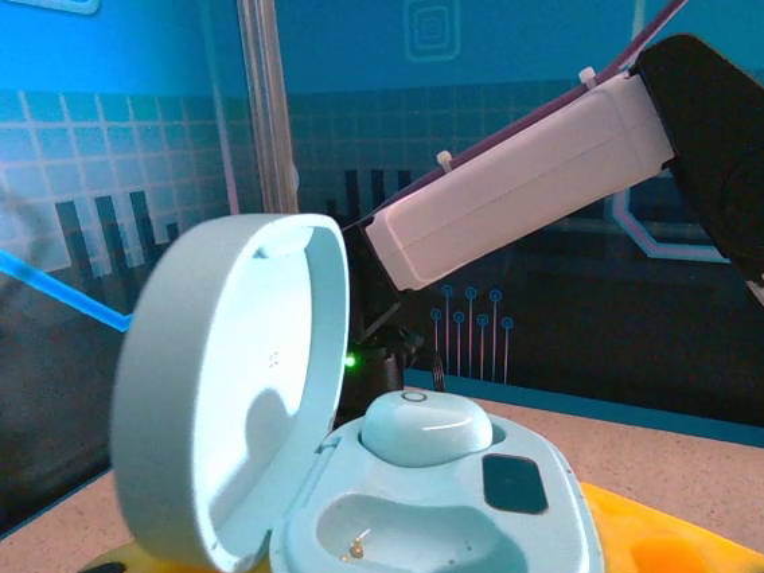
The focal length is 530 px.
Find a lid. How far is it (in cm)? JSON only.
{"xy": [232, 369], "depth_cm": 6.9}
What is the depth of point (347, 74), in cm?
71.6
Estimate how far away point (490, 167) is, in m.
0.301
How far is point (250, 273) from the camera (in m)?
0.068
